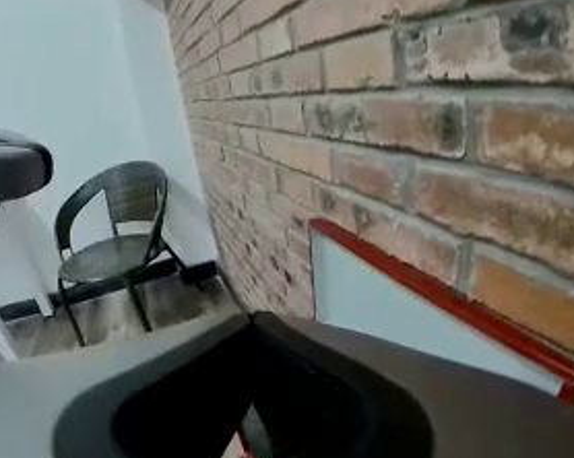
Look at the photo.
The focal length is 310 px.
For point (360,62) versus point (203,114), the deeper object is point (203,114).
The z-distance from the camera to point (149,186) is 124.1 centimetres.
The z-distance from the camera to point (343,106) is 33.3 centimetres.
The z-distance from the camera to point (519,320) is 22.8 centimetres.
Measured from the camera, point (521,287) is 22.0 centimetres away.
